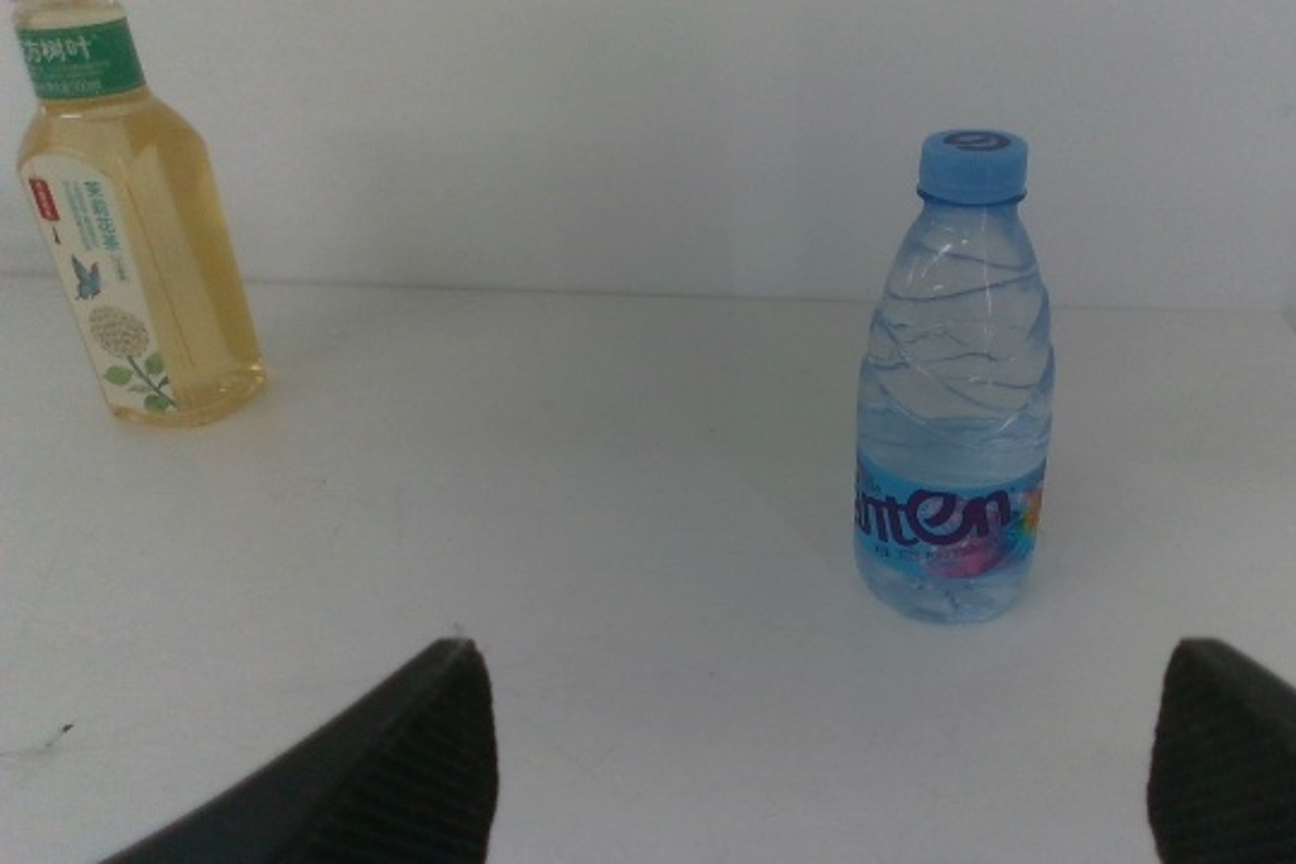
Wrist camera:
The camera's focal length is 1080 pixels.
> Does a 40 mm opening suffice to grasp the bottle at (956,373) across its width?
no
